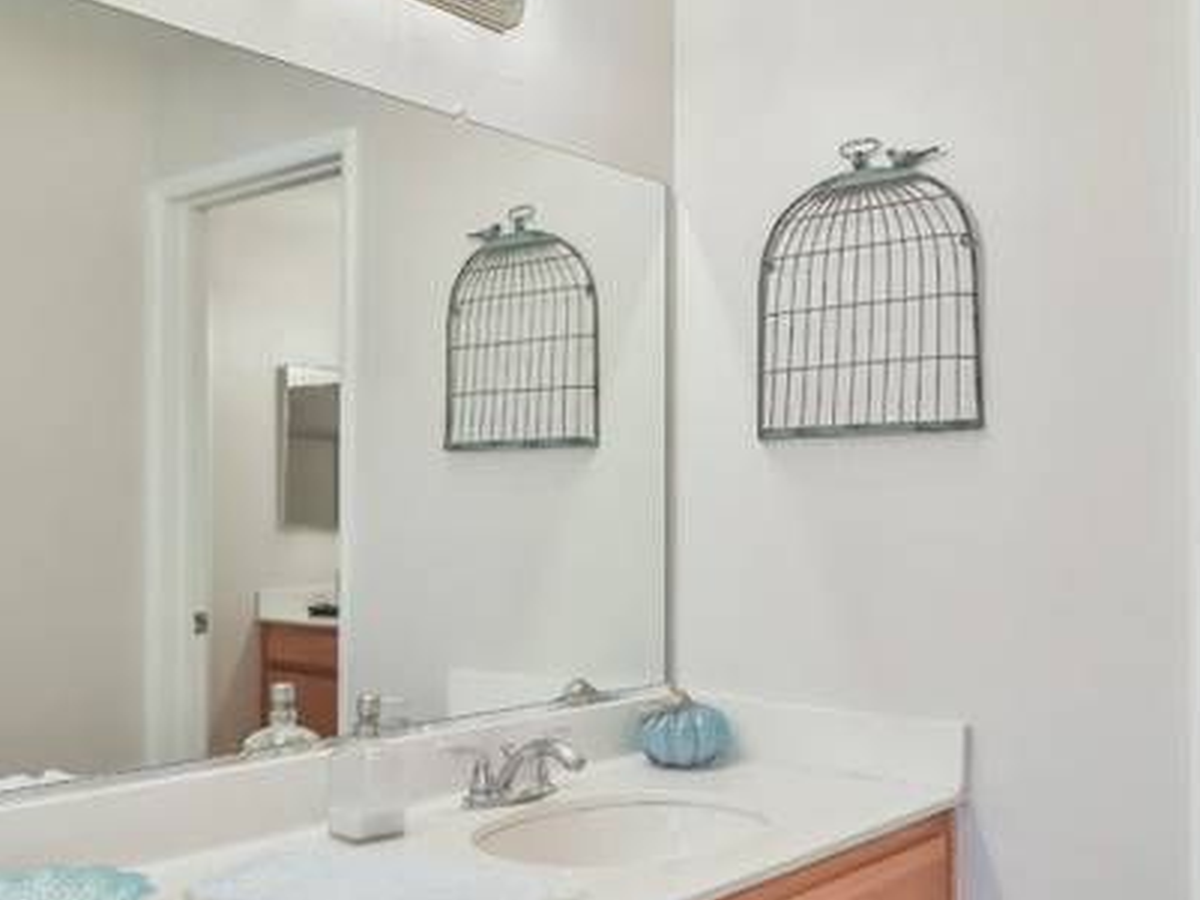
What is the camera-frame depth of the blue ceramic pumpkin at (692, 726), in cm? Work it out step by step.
Edge pixels: (637, 733), (735, 734)
True span across the view ≈ 16.3 cm
Span in the image = √((735 − 637)² + (734 − 733)²) = 98 px
Focal length ≈ 1250 px
Depth = focal length × true span ÷ span in the image = 1250 × 16.3 ÷ 98 = 207.9 cm
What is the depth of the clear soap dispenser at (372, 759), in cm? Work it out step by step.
Edge pixels: (367, 693), (366, 843)
True span across the view ≈ 19.0 cm
Span in the image = √((367 − 366)² + (843 − 693)²) = 150 px
Depth = focal length × true span ÷ span in the image = 1250 × 19.0 ÷ 150 = 158.3 cm
